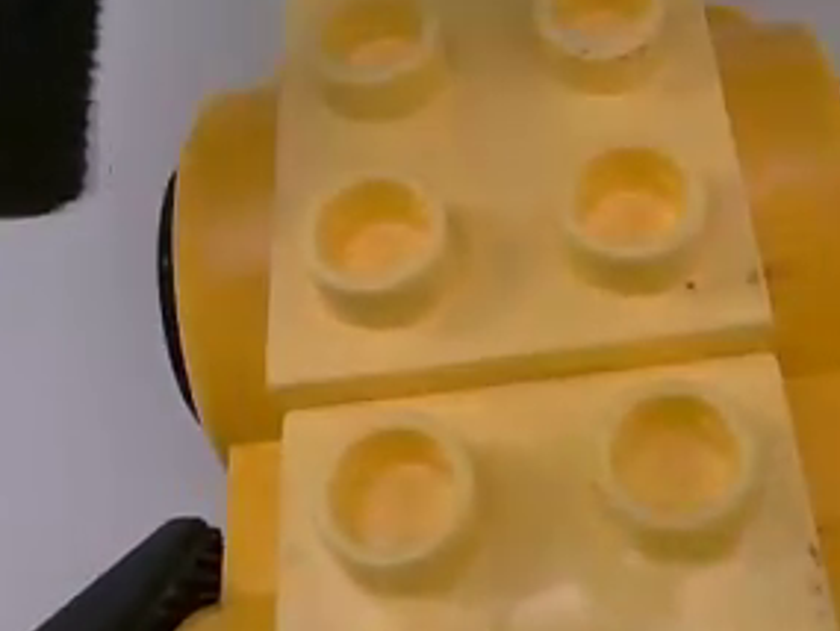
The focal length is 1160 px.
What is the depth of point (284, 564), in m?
0.067
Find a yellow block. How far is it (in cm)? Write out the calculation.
Location: (558, 620)
Endpoints: (281, 605), (829, 605)
Size in the image = 829 − 281 = 548 px
Physical size ≈ 3.1 cm
Depth = focal length × physical size ÷ size in the image = 1160 × 3.1 ÷ 548 = 6.6 cm
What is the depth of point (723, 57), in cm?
9.2
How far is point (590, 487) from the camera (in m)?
0.068
